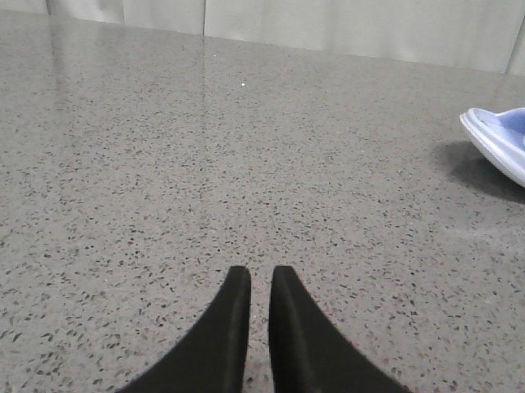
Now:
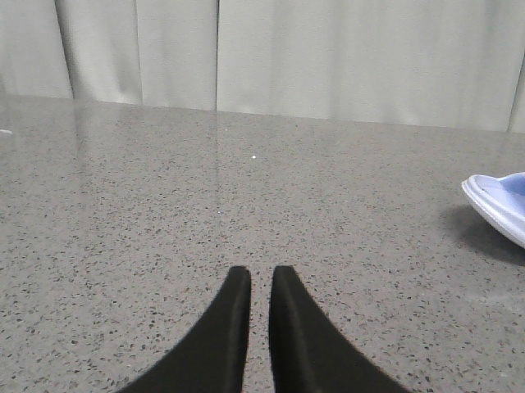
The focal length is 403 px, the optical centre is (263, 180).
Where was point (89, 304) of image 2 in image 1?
[63, 220]
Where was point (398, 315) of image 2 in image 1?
[385, 242]
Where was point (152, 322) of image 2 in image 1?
[132, 239]
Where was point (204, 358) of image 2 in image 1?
on the gripper
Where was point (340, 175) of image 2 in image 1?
[332, 107]
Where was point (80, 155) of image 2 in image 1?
[55, 72]
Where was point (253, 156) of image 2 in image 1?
[242, 84]
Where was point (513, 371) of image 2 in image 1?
[497, 298]
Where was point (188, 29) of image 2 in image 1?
out of view
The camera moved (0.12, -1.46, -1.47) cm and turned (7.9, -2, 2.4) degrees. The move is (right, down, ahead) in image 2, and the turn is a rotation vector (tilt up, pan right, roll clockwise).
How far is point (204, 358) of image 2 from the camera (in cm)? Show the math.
Same point in image 1: it moves with the camera, so can't triangulate
Estimated depth ≈ 7.0 cm
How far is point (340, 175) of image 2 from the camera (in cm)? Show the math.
Same point in image 1: (332, 107)
Lens distortion: small
Corrected for the turn = (332, 107) rotated by (-7.9, 2, -2.4) degrees = (343, 160)
Disparity in y = 160 − 175 = -15 px
Pixels from centre = 160 − 180 = -20 px
Depth = (focal length × move down − pixels from centre × move ahead) / disparity = (403 × (-1.46) − (-20) × (-1.47)) / (-15) = (-588.38 − 29.4) / (-15) = -617.78 / (-15) = 41.2 cm
